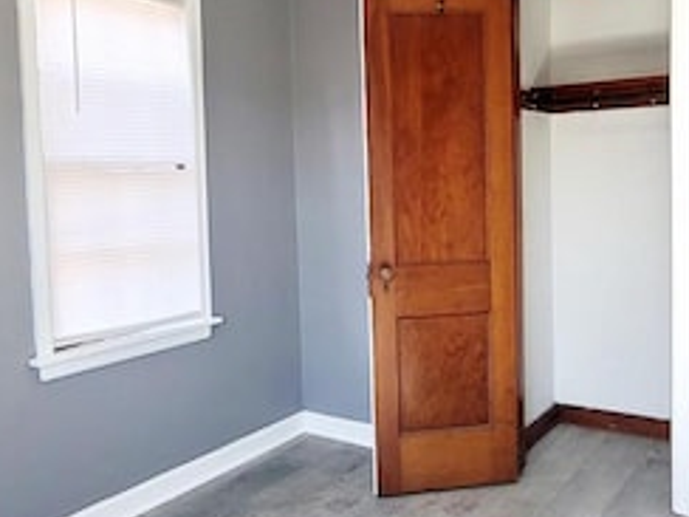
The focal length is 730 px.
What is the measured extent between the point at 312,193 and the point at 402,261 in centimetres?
79

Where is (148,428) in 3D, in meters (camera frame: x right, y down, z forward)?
(-0.81, 0.69, 3.03)

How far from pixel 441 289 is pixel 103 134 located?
5.03 ft

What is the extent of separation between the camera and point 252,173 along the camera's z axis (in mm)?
3490

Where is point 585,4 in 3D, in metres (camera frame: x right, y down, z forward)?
(1.22, -1.30, 3.67)

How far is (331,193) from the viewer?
365 centimetres

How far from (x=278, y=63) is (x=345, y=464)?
197 centimetres

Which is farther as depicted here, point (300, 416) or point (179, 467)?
point (300, 416)

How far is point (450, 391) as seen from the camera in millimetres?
3223

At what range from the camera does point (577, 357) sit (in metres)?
3.92

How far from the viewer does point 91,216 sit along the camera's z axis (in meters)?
2.77

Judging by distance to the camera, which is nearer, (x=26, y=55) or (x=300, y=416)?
(x=26, y=55)

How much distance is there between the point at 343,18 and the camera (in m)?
3.52

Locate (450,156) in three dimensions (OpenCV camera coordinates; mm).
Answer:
(445, -437, 3088)

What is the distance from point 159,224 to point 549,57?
7.21ft

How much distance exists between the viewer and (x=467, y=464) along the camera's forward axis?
3.23m

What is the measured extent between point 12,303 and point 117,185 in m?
0.60

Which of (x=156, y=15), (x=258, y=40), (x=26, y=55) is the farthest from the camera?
(x=258, y=40)

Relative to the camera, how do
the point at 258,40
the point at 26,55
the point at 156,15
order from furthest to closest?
the point at 258,40 → the point at 156,15 → the point at 26,55

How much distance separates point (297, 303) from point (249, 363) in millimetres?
439

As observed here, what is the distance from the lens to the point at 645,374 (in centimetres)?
373

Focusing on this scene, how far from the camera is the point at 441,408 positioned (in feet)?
10.6

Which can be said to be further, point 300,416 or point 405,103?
point 300,416
